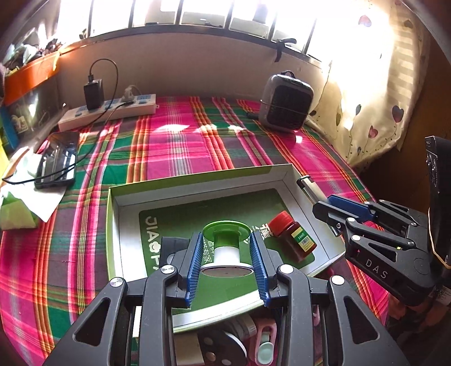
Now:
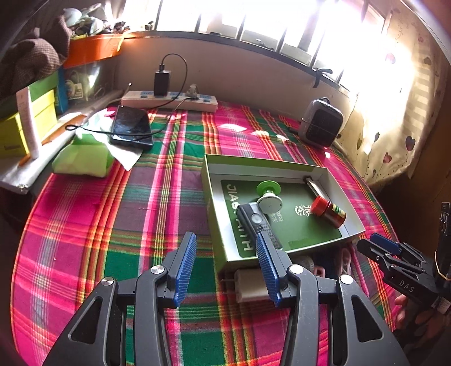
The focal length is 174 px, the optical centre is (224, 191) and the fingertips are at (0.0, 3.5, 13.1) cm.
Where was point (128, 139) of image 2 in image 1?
[49, 180]
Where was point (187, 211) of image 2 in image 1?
[101, 260]
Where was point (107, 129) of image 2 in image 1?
[34, 173]
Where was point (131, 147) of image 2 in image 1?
[55, 186]
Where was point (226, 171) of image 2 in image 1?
[146, 198]
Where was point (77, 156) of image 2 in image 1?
[10, 214]
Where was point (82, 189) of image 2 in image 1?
[23, 243]
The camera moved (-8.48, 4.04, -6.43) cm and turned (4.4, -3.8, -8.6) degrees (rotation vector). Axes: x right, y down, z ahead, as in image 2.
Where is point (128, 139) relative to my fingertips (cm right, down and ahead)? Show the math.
In image 1: (49, 180)
Lens distortion: too large to triangulate
Estimated depth ~ 23.3 cm
Right of the camera ~ -15.2 cm
Down from the camera ~ -8.1 cm
From the fingertips = (right, down, depth) - fingertips = (-15.2, -8.1, 23.3) - (0.0, 3.5, 13.1) = (-15.2, -11.6, 10.2) cm
Is that point where the fingertips would close? no
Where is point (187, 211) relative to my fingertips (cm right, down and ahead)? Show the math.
In image 1: (101, 260)
Lens distortion: too large to triangulate
Estimated depth ~ 20.5 cm
Right of the camera ~ -4.6 cm
Down from the camera ~ 2.4 cm
From the fingertips = (right, down, depth) - fingertips = (-4.6, 2.4, 20.5) - (0.0, 3.5, 13.1) = (-4.6, -1.1, 7.4) cm
Is that point where the fingertips would close? no
